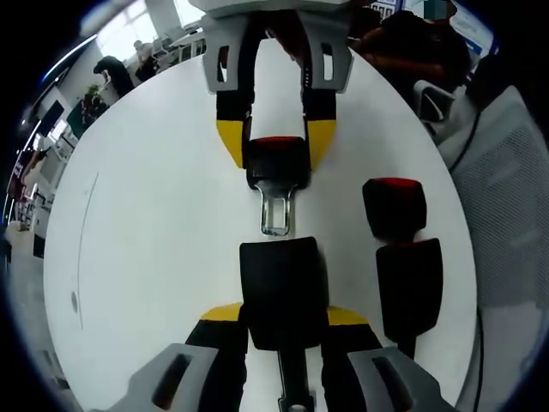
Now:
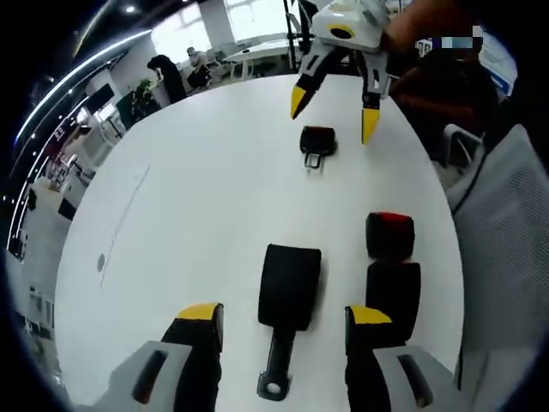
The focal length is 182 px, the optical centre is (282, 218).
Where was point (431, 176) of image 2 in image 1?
[420, 131]
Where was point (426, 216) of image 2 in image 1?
[425, 177]
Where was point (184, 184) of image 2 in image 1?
[133, 186]
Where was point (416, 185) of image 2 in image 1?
[407, 142]
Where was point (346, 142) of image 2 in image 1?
hidden
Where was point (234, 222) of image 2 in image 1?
[195, 221]
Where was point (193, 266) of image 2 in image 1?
[161, 287]
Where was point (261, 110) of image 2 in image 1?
hidden
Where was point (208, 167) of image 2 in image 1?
[156, 159]
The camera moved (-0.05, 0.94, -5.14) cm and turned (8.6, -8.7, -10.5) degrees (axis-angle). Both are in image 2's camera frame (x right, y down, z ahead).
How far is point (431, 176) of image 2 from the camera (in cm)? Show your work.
In image 1: (420, 131)
Lens distortion: too large to triangulate
Depth by eye ≈ 21.1 cm
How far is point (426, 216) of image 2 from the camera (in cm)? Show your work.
In image 1: (425, 177)
Lens distortion: too large to triangulate
Depth by eye ≈ 18.4 cm
